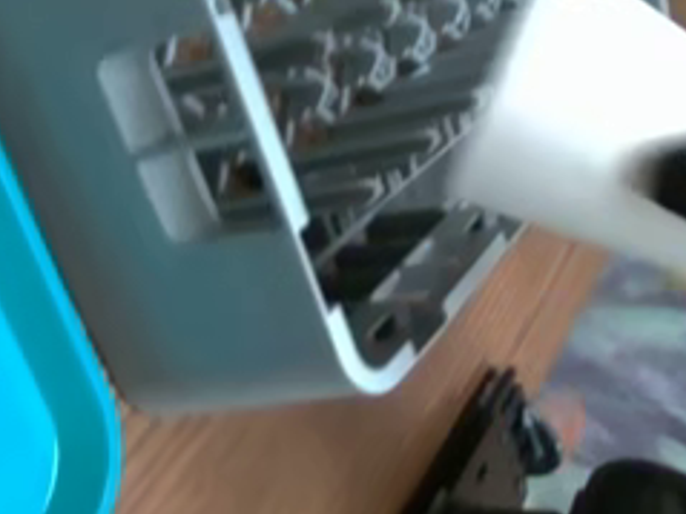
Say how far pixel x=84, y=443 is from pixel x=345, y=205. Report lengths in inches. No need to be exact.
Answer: Best guess: 7 in.
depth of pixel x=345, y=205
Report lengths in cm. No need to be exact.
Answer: The depth is 47 cm.
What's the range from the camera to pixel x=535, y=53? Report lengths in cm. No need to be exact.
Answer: Roughly 25 cm from the viewpoint.
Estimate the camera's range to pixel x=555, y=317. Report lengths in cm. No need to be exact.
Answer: Pixel x=555, y=317 sits about 71 cm away.
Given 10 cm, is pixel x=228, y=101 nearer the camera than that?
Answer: No
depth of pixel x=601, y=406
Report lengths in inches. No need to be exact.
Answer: Looks like 43 in.
